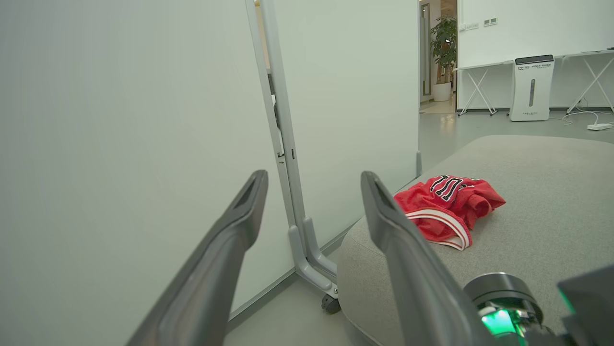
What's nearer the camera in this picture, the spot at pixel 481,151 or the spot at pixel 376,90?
The spot at pixel 481,151.

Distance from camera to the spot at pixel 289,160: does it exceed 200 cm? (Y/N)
N.

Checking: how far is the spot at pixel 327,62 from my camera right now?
83.1 cm.

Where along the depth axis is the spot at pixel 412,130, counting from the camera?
132.9 cm.

